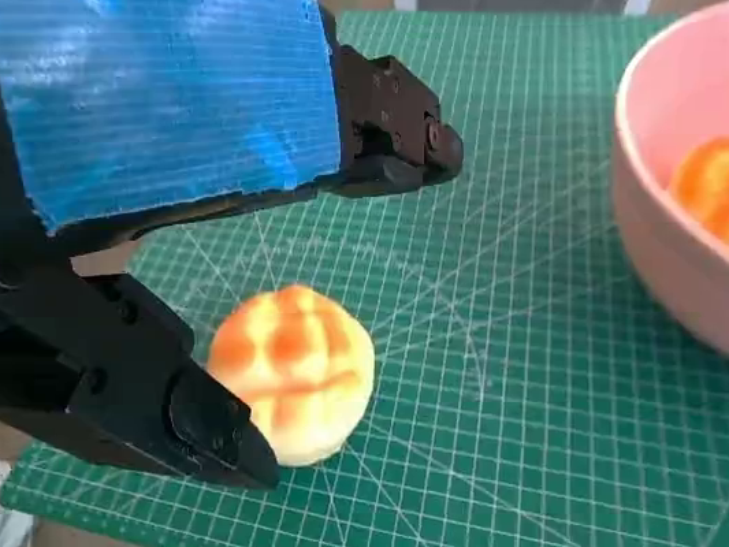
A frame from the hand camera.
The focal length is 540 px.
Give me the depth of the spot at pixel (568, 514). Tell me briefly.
The spot at pixel (568, 514) is at a depth of 220 millimeters.

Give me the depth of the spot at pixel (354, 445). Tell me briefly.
The spot at pixel (354, 445) is at a depth of 243 millimeters.

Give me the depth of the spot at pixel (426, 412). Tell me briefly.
The spot at pixel (426, 412) is at a depth of 249 millimeters.

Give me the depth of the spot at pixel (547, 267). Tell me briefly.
The spot at pixel (547, 267) is at a depth of 292 millimeters.

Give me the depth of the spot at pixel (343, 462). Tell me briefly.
The spot at pixel (343, 462) is at a depth of 238 millimeters.

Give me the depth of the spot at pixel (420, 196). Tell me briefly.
The spot at pixel (420, 196) is at a depth of 330 millimeters.

